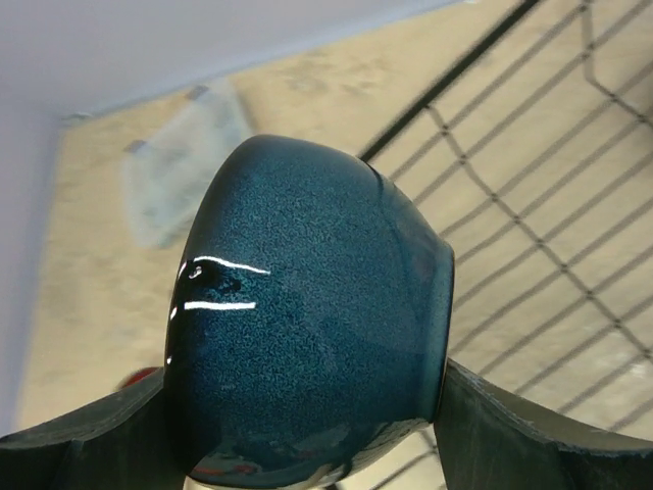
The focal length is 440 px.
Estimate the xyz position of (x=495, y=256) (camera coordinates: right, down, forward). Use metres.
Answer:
(0.146, 0.010, 0.385)

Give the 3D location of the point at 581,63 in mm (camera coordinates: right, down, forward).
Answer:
(221, -157, 384)

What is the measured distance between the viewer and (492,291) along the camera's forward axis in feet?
1.25

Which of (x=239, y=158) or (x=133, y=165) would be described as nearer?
(x=239, y=158)

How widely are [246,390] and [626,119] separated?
39.0 centimetres

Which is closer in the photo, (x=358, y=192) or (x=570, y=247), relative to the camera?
(x=358, y=192)

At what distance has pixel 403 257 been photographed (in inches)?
4.51

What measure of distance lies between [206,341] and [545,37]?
43.4 centimetres

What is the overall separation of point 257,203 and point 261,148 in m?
0.02

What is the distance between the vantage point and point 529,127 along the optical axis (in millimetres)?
394

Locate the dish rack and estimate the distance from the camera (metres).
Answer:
(545, 245), 0.367 metres

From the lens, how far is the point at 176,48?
0.57 meters

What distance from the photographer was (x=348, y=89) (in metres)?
0.50

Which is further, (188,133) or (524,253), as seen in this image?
(188,133)

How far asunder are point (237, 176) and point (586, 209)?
33.9cm

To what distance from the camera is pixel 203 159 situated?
0.55 metres

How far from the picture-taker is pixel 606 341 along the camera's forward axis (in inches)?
13.10

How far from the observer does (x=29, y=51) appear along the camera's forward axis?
0.60 meters
